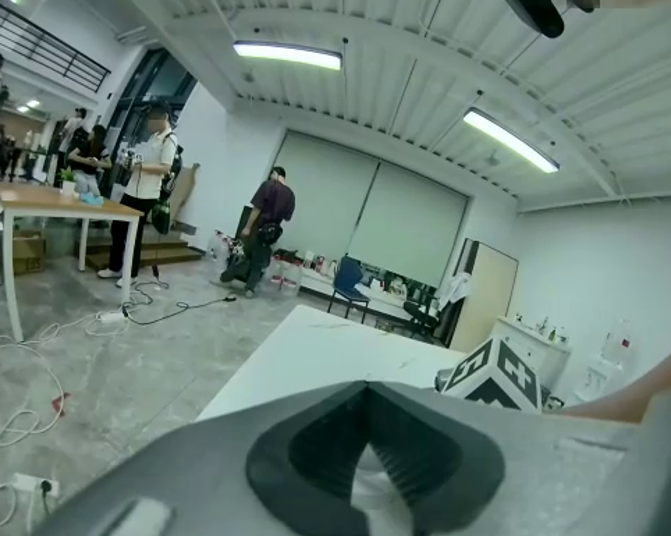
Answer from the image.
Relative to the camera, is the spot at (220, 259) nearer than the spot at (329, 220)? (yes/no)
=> yes
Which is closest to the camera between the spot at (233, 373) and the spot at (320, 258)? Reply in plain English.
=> It's the spot at (233, 373).
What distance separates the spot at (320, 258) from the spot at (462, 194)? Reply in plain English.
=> Just about 9.2 ft.
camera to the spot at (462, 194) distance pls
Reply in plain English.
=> About 10.8 ft from the camera.
